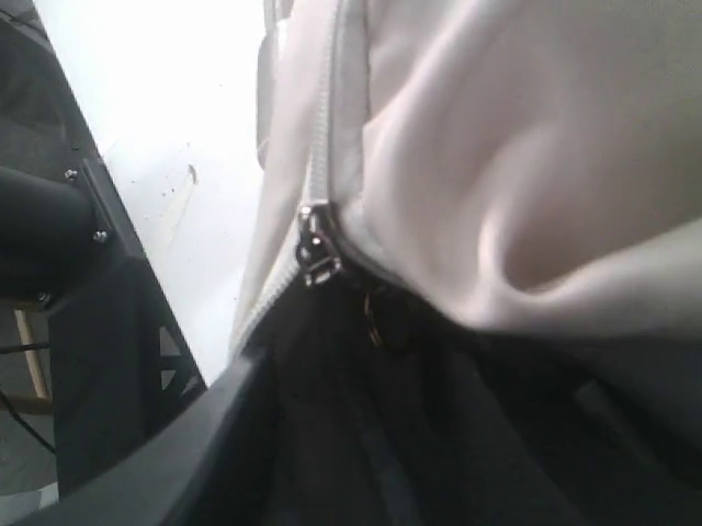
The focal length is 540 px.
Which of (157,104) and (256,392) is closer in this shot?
(256,392)

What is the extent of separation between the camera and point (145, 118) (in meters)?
0.471

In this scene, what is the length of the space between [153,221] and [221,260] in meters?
0.084

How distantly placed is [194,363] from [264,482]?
12.78 inches

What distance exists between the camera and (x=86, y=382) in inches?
17.80

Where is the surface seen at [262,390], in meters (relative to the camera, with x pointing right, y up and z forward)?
(-0.015, -0.027, 0.096)

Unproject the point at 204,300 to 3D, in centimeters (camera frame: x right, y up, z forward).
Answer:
(-10.6, -4.4, 39.7)

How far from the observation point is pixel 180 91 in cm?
45.6

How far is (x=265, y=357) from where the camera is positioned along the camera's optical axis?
0.105 metres

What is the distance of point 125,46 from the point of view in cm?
50.6

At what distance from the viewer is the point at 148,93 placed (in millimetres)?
476

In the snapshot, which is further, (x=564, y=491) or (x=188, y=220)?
(x=188, y=220)

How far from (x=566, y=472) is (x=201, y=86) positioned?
43.3cm

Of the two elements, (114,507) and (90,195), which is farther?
(90,195)

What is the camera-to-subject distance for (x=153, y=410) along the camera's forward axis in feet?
1.452

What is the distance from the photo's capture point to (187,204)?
42.5 centimetres

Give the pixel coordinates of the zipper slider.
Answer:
(317, 247)

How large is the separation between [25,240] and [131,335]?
0.104 metres
